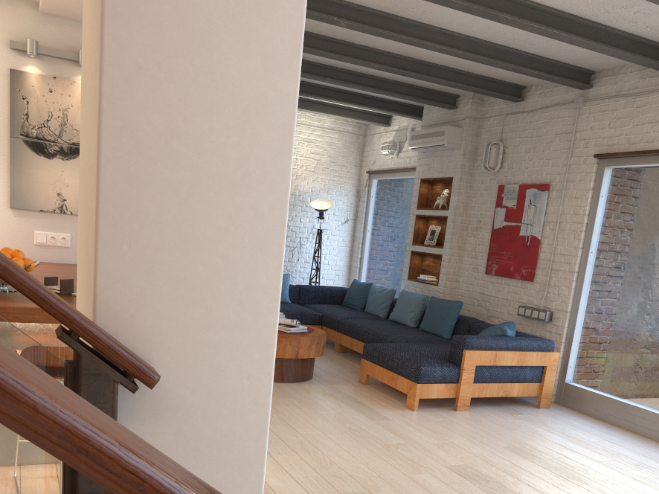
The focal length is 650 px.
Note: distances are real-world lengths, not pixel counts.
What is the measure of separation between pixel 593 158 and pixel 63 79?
4508mm

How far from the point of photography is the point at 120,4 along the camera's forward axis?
1.46 metres

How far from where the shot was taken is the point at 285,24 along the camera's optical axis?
161cm

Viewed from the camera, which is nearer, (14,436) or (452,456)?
(14,436)

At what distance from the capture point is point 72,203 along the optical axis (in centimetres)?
532

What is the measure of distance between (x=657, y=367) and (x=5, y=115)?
5497 millimetres

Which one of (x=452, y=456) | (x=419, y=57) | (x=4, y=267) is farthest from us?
(x=419, y=57)

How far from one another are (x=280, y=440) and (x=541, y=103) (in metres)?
4.47

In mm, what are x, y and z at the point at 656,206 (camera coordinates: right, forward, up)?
(2712, 5548, 323)

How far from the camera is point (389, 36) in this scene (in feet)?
17.7

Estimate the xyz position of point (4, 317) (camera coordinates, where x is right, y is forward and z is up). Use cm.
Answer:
(-146, 290, -31)

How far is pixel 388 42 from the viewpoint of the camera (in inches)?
239

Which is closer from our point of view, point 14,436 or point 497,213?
point 14,436

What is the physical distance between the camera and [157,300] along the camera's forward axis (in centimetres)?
151

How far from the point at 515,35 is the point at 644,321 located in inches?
100

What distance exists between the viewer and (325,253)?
10.00 meters

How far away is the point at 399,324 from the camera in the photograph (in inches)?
293

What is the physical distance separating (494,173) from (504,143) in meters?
0.32

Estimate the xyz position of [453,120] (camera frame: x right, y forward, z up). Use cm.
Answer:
(142, 784, 141)

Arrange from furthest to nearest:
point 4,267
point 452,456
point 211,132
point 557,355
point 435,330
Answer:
point 435,330
point 557,355
point 452,456
point 211,132
point 4,267

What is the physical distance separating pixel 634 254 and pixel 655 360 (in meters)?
0.93

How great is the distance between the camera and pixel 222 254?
1574 millimetres

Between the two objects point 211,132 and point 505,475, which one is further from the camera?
point 505,475
